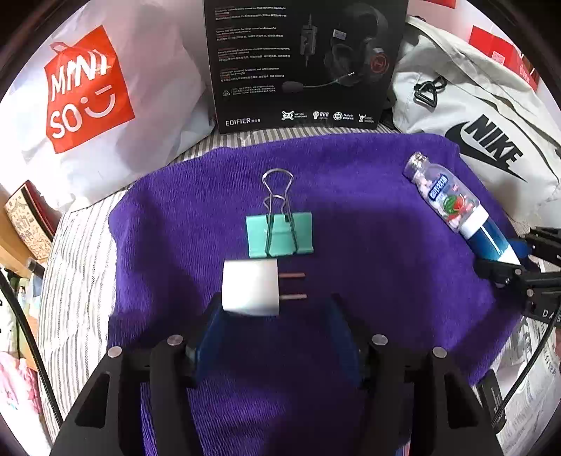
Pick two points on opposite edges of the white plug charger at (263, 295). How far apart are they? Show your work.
Real size ≈ 3.0 cm
Edges: (262, 259), (264, 316)
Apparent size = √((264 - 262)² + (316 - 259)²) = 57 px
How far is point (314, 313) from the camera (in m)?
0.12
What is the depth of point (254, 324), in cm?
11.7
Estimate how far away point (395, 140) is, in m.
0.17
